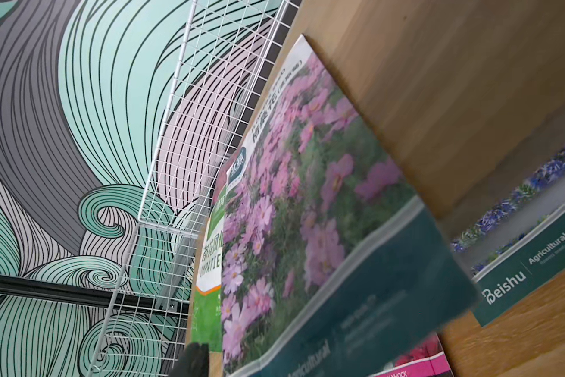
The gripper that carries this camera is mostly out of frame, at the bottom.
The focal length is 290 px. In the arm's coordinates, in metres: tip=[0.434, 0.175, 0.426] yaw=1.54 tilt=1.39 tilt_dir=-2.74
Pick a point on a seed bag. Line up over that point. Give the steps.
Seed bag: pixel (302, 226)
Where the gripper would land: (270, 357)
Offset right in the picture ~ 0.020 m
Offset up in the picture ~ 0.038 m
Picture right, in the arm's axes = (cos(yaw), sin(yaw)) = (cos(1.54), sin(1.54)) = (0.031, 1.000)
Picture up, in the arm's axes = (-sin(yaw), cos(yaw)) = (-1.000, 0.031)
Move = offset right * picture right + offset up * picture up = 0.020 * (0.031, 1.000) + 0.038 * (-1.000, 0.031) = (-0.037, 0.021) m
Target = tip + move = (0.434, 0.175) + (-0.037, 0.021) = (0.397, 0.196) m
Distance to move = sqrt((-0.037)**2 + 0.021**2) = 0.043 m
Already lined up (within 0.02 m)? 0.043 >= 0.02, so no
